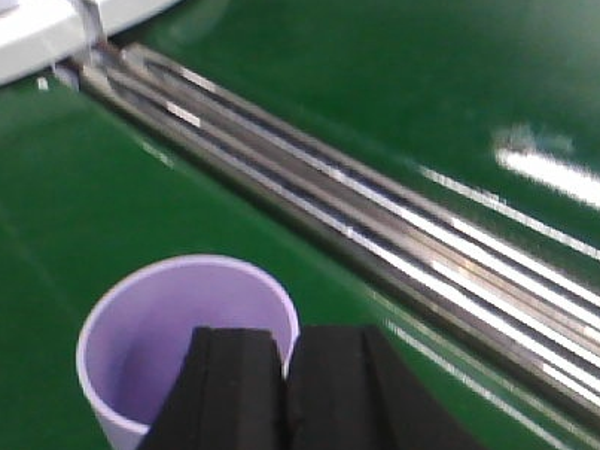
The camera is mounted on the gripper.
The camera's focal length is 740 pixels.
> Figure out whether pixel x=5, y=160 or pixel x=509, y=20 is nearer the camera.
Pixel x=5, y=160
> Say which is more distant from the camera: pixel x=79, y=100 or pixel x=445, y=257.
Pixel x=79, y=100
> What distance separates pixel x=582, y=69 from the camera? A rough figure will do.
Roughly 22 inches
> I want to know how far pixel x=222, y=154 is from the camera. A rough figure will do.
Roughly 20 inches
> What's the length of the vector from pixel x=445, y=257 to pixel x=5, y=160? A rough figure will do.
Roughly 12 inches
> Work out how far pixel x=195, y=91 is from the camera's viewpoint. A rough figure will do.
Roughly 22 inches
